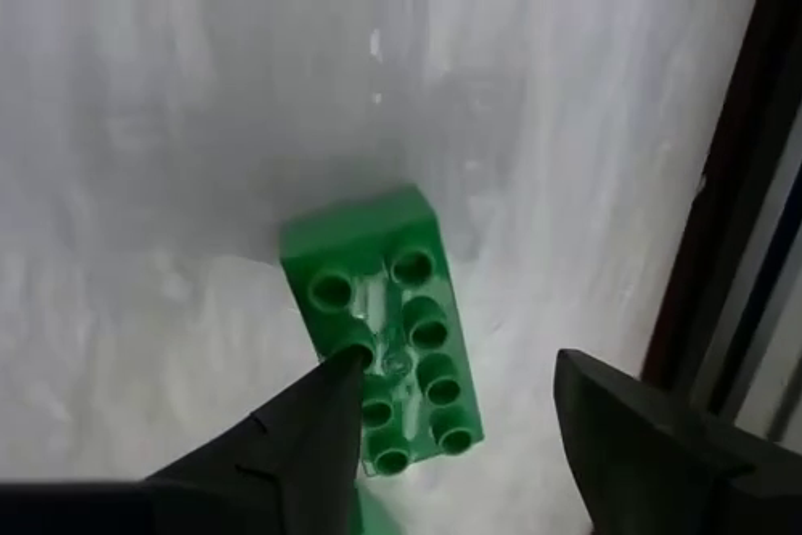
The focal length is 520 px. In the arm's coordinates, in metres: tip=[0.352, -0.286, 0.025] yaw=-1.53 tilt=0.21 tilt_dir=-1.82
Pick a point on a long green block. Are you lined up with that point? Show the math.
Long green block: at (368, 306)
Going straight down, the gripper lands at: (445, 368)
Gap right in the picture ~ -0.015 m
Gap up in the picture ~ 0.015 m
Picture right, in the arm's axes = (cos(yaw), sin(yaw)) = (cos(-1.53), sin(-1.53)) = (0.041, -0.999)
Picture up, in the arm's axes = (-sin(yaw), cos(yaw)) = (0.999, 0.041)
Move = gap right * picture right + gap up * picture up = -0.015 * (0.041, -0.999) + 0.015 * (0.999, 0.041) = (0.014, 0.016) m
New position = tip + move = (0.352, -0.286) + (0.014, 0.016) = (0.366, -0.270) m
Length of the move = sqrt(0.014**2 + 0.016**2) = 0.021 m
Lined up (within 0.02 m)? 0.021 >= 0.02, so no
